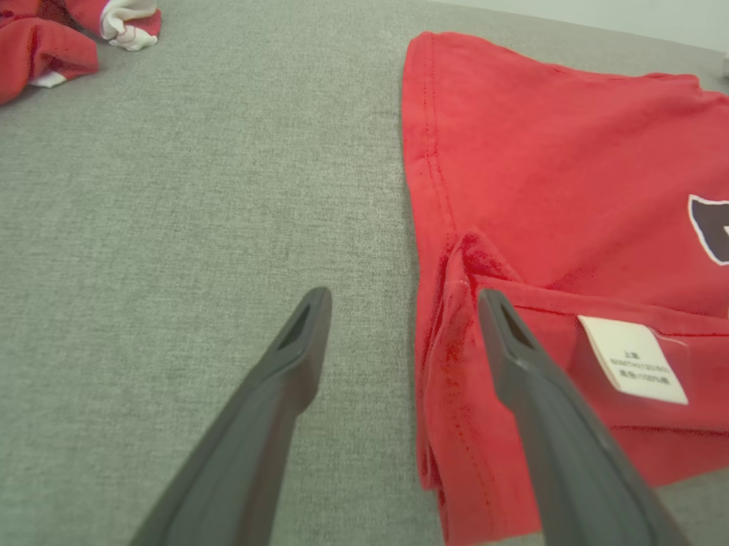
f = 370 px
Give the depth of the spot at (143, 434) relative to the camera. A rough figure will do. About 12cm from the camera.
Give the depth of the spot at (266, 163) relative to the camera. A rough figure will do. About 17cm from the camera.
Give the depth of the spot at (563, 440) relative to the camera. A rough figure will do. About 6cm from the camera.
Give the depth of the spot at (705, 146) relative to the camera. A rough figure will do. About 20cm from the camera.
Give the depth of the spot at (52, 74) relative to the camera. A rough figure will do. About 20cm from the camera.
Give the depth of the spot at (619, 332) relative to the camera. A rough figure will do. About 12cm from the camera.
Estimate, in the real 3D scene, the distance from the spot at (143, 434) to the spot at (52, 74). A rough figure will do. Straight line: 20cm.
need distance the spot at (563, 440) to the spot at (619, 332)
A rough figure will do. Roughly 8cm in a straight line.
